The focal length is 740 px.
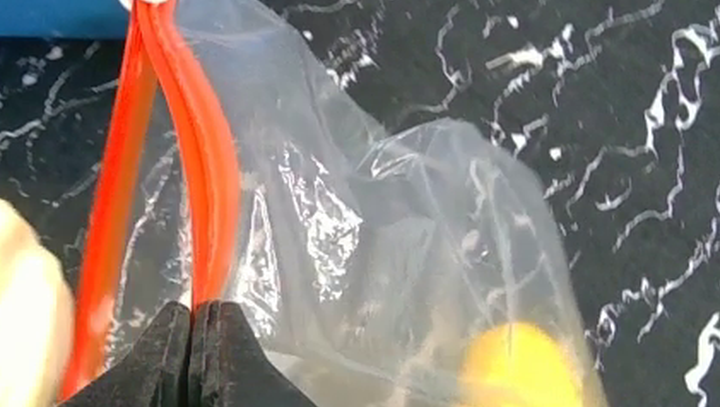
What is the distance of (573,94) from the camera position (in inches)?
17.93

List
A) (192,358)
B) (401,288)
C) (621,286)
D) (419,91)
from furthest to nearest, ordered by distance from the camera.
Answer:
(419,91), (621,286), (401,288), (192,358)

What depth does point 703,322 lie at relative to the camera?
40.9cm

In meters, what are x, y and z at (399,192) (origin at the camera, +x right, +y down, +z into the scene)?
(0.019, -0.006, 0.395)

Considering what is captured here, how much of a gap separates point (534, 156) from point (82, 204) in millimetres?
248

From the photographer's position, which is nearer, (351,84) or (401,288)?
(401,288)

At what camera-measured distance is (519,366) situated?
0.359 metres

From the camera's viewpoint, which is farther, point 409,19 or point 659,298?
point 409,19

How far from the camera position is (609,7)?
489mm

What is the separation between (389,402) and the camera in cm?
34.1

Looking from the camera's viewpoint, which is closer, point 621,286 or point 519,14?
point 621,286

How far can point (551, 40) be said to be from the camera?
18.51 inches

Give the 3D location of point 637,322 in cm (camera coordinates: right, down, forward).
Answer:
(13.8, 6.1, 40.1)

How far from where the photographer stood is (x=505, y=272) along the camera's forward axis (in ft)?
1.267

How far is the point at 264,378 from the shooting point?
0.100 m

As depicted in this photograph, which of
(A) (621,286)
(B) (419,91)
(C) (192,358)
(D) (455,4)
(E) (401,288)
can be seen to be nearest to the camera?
(C) (192,358)

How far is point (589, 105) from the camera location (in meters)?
0.454

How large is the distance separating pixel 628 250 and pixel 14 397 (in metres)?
0.336

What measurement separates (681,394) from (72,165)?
12.94 inches

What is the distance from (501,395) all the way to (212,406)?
28.2 centimetres

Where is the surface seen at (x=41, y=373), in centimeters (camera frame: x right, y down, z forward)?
(-7.9, 4.2, 17.3)

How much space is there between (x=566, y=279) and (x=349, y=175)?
123 millimetres

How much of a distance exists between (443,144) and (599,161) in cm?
9.0
